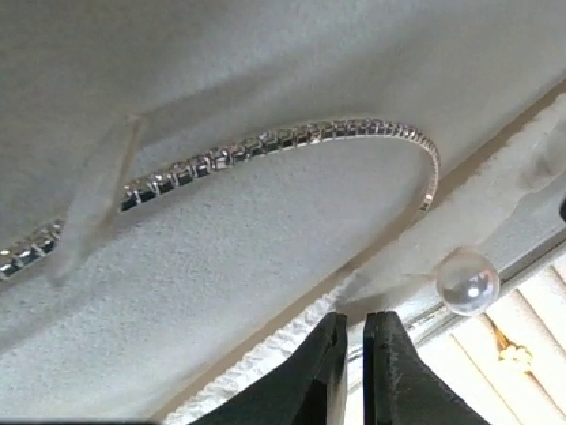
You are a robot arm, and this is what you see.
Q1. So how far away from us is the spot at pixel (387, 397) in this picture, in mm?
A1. 88mm

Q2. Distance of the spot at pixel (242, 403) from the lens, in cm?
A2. 8.9cm

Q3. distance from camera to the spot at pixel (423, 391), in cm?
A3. 8.9cm

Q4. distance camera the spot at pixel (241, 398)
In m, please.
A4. 0.092m

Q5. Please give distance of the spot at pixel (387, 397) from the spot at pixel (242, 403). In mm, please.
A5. 22mm

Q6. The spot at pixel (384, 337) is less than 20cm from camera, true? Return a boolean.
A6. True

